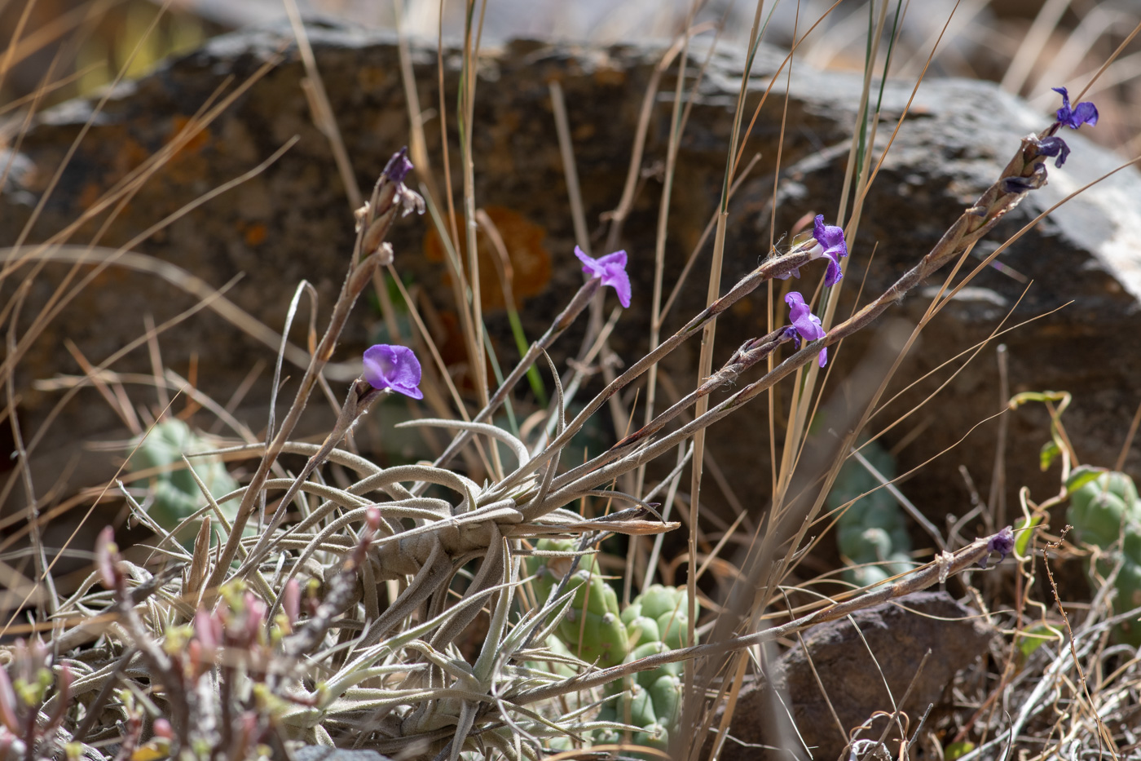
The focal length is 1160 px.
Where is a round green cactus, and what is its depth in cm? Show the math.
Location: (870, 521)
Edges: (864, 446), (878, 583)
Span in the image = sqrt((878 - 864)**2 + (583 - 446)**2) = 138 px
True span ~ 5.5 cm
Distance = focal length * true span / span in the image = 1160 * 5.5 / 138 = 46.2 cm
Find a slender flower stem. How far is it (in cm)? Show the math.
Location: (658, 356)
Edges: (488, 495), (803, 250)
Span in the image = sqrt((803 - 488)**2 + (495 - 250)**2) = 399 px
True span ~ 9.2 cm
Distance = focal length * true span / span in the image = 1160 * 9.2 / 399 = 26.7 cm
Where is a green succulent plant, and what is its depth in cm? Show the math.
Location: (622, 643)
Edges: (558, 539), (672, 729)
Span in the image = sqrt((672 - 558)**2 + (729 - 539)**2) = 222 px
True span ~ 6.9 cm
Distance = focal length * true span / span in the image = 1160 * 6.9 / 222 = 36.1 cm
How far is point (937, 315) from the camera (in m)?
0.47
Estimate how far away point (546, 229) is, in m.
0.61
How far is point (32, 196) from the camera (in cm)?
59.8
